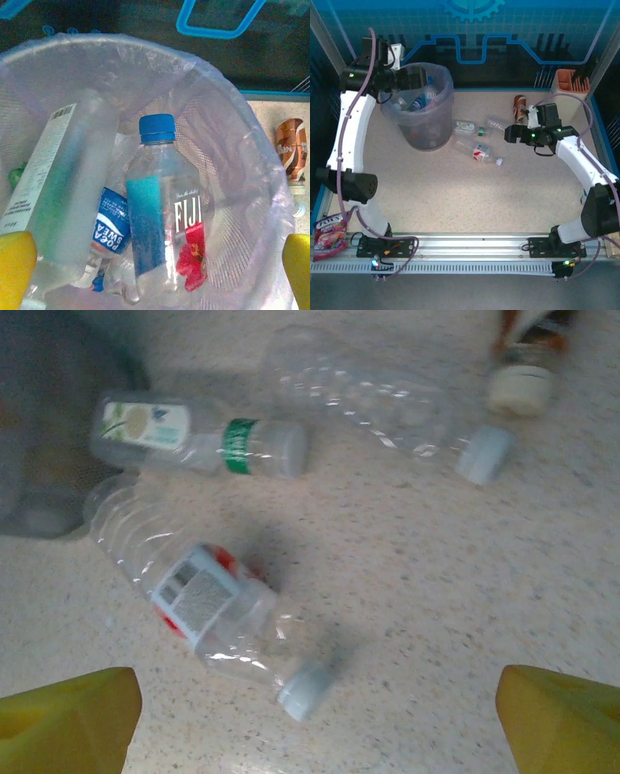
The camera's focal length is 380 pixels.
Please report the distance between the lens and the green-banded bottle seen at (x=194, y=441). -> roughly 261 mm
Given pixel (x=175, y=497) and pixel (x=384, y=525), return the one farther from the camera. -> pixel (x=175, y=497)
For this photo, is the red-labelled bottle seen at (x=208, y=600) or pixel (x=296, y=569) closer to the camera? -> the red-labelled bottle seen at (x=208, y=600)
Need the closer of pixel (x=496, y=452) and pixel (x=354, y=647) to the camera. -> pixel (x=496, y=452)
